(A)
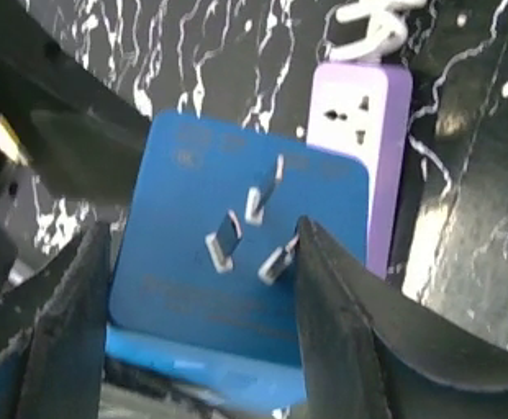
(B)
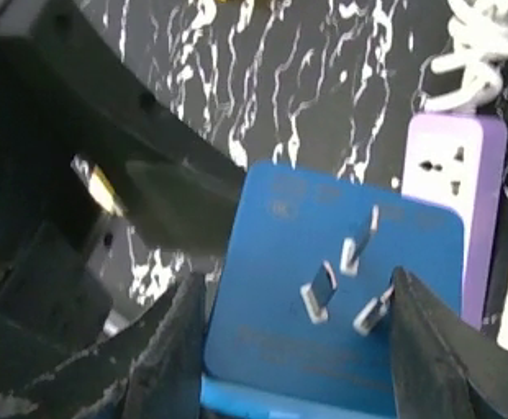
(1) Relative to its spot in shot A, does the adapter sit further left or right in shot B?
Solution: Right.
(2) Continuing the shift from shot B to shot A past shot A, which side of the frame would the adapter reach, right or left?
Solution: Left.
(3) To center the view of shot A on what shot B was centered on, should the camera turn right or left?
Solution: Left.
